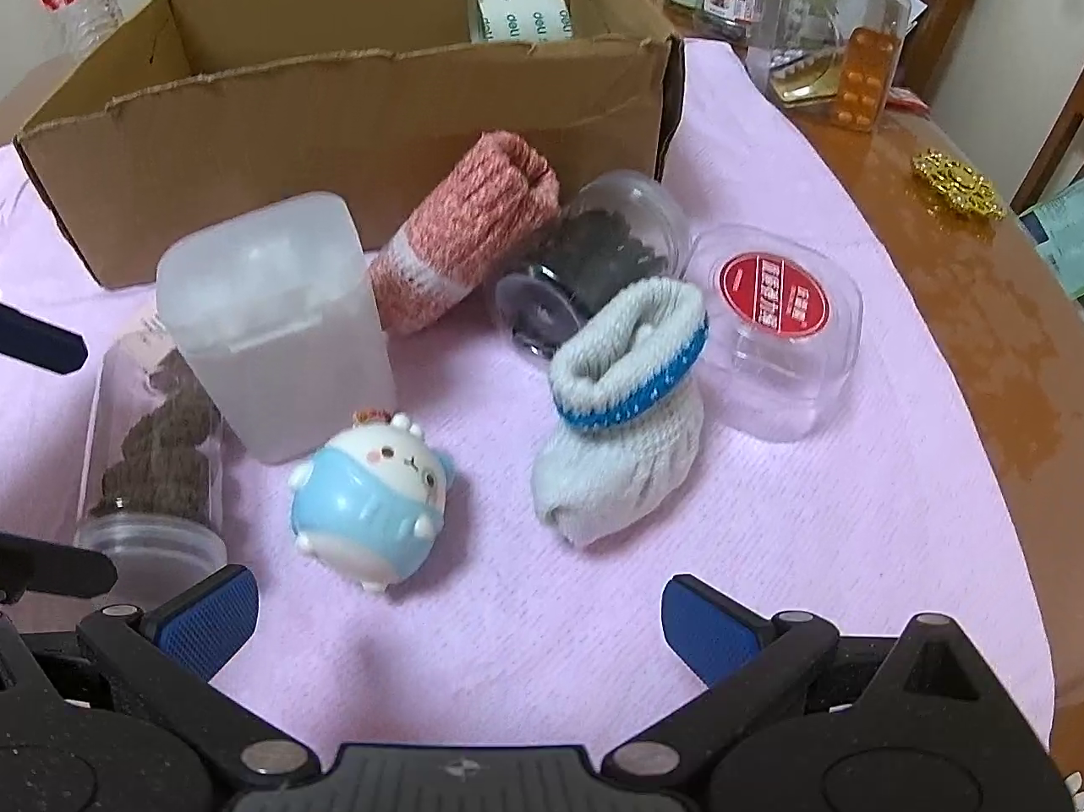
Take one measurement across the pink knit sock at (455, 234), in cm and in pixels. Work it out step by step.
Real span ≈ 3.6 cm
Edge pixels: (424, 199), (489, 272)
Apparent span = √((489 − 424)² + (272 − 199)²) = 98 px
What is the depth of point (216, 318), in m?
0.17
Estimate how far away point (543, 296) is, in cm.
21.6
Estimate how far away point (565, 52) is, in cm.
20.4
